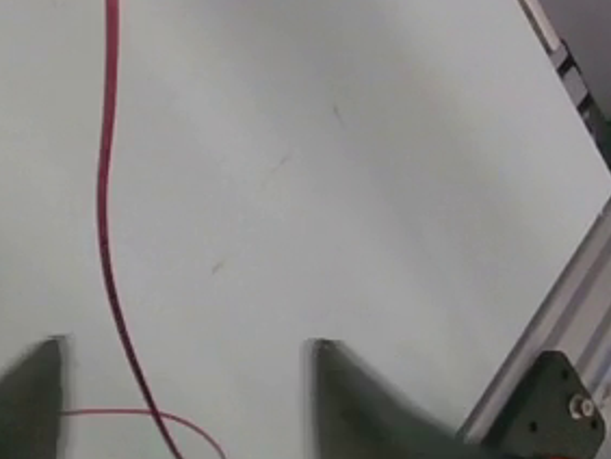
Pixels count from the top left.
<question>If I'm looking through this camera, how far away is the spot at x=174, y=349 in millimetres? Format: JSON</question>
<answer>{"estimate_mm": 353}</answer>
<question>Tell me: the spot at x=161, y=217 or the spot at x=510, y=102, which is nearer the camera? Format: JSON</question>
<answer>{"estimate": "spot at x=161, y=217"}</answer>
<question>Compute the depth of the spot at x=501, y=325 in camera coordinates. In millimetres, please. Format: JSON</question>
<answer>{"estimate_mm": 490}</answer>
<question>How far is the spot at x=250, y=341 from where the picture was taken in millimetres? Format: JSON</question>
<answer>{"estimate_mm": 379}</answer>
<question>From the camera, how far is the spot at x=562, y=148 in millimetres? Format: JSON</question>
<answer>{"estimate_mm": 544}</answer>
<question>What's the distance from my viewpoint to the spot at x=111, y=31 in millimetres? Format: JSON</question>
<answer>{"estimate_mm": 351}</answer>
